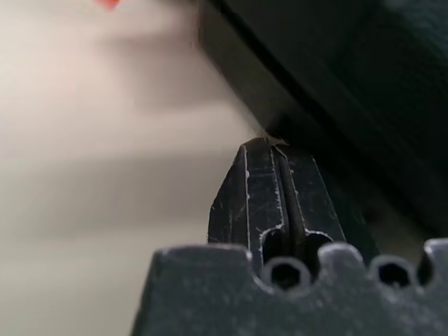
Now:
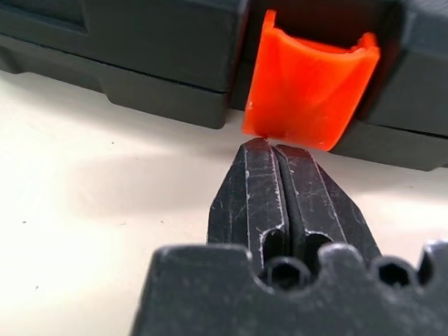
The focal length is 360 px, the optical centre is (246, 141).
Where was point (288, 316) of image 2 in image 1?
on the gripper
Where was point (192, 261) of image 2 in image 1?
on the gripper
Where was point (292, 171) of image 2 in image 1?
on the gripper
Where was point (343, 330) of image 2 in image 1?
on the gripper
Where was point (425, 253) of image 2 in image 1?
on the gripper
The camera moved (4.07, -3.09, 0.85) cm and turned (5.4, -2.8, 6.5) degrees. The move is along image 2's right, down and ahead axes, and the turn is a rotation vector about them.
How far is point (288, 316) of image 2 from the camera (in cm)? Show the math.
In image 1: it moves with the camera, so can't triangulate
Depth by eye ≈ 4.2 cm
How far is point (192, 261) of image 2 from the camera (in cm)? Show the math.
In image 1: it moves with the camera, so can't triangulate
Depth by eye ≈ 4.8 cm
